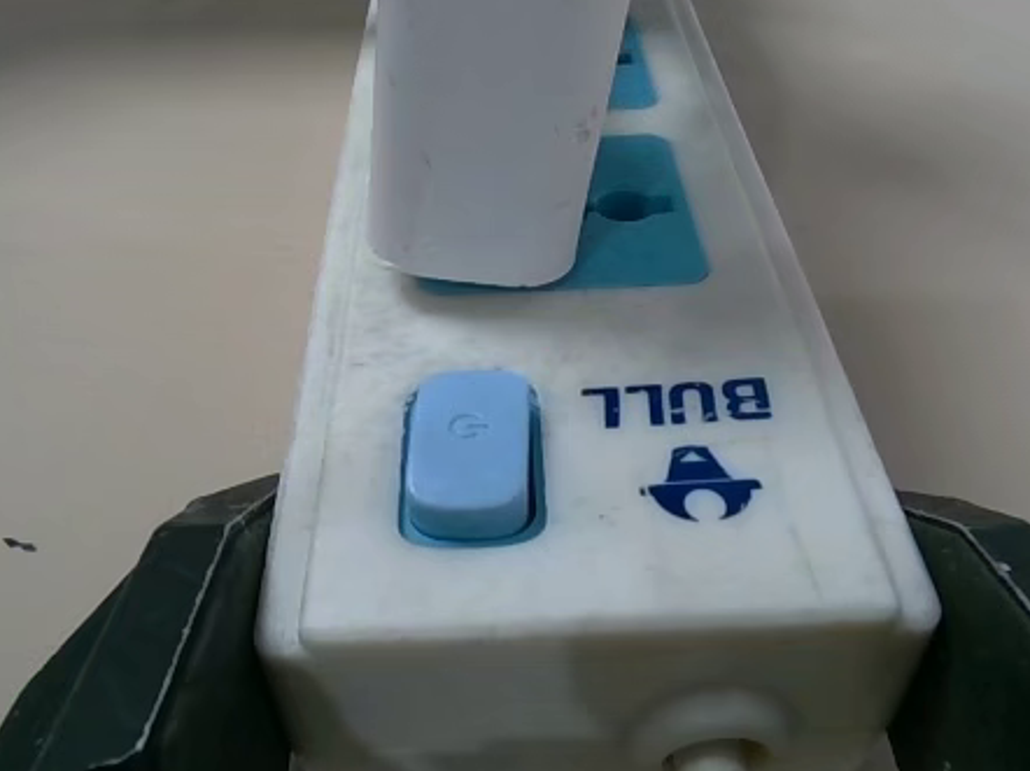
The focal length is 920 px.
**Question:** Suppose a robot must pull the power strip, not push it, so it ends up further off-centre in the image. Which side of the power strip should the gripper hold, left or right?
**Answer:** right

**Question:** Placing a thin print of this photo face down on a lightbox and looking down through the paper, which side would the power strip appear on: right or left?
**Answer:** left

